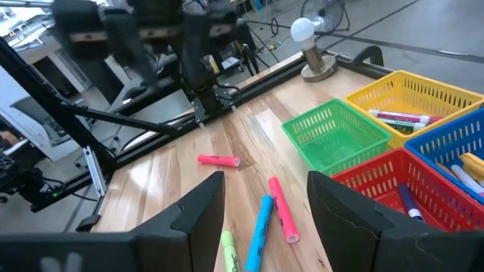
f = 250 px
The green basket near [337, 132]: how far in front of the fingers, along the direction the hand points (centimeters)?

Roughly 33.0 cm

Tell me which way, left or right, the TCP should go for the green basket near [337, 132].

Right

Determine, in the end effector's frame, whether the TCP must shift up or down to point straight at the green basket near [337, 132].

Down

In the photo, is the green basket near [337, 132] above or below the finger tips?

Above

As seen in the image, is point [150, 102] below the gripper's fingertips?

No

